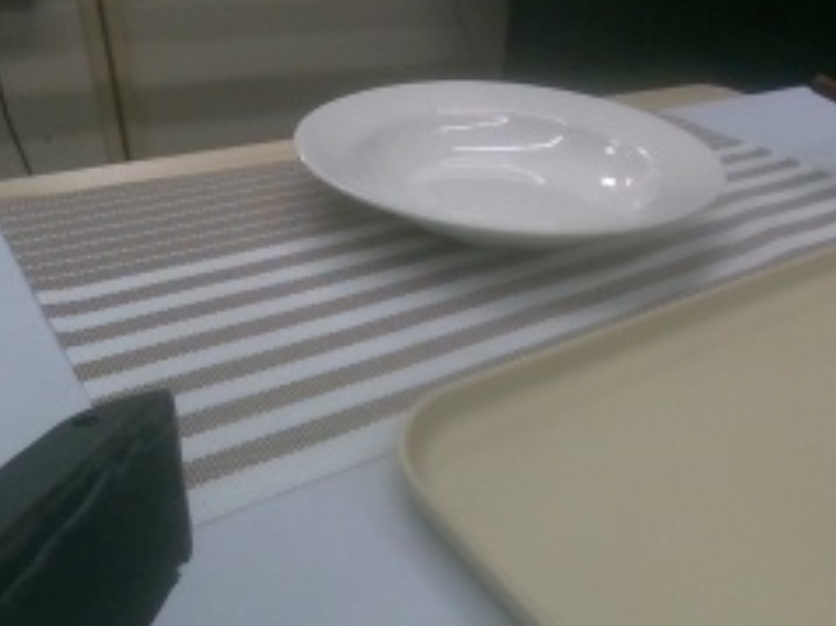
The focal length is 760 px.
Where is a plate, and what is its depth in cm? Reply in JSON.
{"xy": [515, 166], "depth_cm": 42.9}
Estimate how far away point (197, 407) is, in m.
0.243
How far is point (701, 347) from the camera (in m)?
0.290
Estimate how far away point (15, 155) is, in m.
1.270
